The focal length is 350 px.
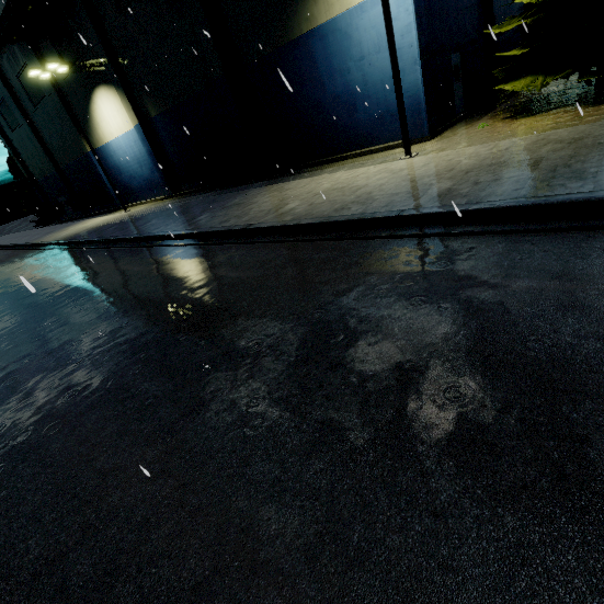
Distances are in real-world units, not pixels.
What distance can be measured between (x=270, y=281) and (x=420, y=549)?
4.95m

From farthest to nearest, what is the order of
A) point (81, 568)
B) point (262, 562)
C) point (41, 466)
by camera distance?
point (41, 466)
point (81, 568)
point (262, 562)

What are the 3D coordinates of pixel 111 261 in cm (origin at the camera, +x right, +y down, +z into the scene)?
(-679, -142, 1278)

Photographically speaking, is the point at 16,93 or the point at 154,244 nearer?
the point at 154,244

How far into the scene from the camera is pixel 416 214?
630 centimetres

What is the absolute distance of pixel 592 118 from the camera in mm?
9102

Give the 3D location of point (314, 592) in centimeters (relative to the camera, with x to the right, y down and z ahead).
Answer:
(7, 167, 196)

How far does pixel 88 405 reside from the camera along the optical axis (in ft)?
15.0

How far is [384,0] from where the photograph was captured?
10.5 m

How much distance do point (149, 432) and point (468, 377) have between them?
10.5ft

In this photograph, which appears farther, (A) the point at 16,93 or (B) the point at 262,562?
(A) the point at 16,93

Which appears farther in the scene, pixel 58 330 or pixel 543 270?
pixel 58 330

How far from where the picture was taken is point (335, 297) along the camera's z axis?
5059 millimetres

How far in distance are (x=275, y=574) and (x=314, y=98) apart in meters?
18.4

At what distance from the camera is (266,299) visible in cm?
573

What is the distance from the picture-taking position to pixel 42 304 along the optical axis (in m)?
10.3

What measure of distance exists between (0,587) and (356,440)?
2.91 m

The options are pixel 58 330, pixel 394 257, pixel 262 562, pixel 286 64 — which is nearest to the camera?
pixel 262 562

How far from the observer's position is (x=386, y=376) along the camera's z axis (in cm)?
332

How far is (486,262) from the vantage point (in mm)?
4610

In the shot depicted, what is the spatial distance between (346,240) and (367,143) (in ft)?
36.7

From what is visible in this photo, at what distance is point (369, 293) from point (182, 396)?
275 centimetres

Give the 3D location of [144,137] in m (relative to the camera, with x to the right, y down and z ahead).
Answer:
(-11.19, -11.65, 25.71)
